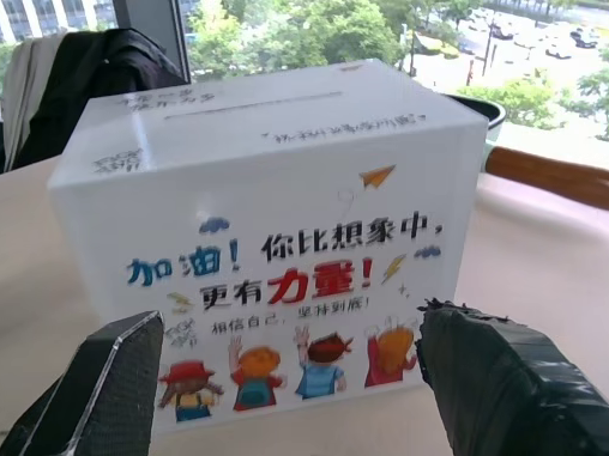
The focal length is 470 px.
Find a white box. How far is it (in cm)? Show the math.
Pixel: (318, 182)
Edges: (83, 272), (469, 213)
Apparent size = sqrt((469 - 83)^2 + (272 - 213)^2) = 390 px
Actual size: about 15.9 cm
Distance from the camera = focal length * actual size / apparent size = 470 * 15.9 / 390 = 19.2 cm
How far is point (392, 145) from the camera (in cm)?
17.3
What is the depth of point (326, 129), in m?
0.186
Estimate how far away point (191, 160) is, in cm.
17.8
